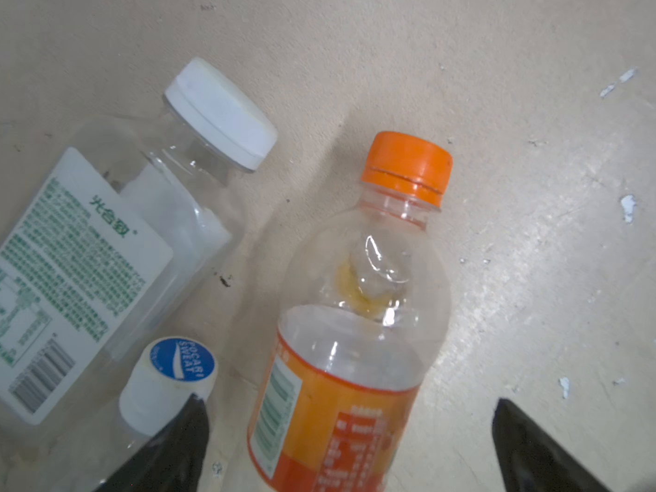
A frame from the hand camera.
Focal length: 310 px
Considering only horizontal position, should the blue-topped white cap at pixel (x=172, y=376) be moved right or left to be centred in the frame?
right
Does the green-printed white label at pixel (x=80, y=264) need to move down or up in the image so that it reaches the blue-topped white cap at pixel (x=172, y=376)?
down
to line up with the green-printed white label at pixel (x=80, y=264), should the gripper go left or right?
left
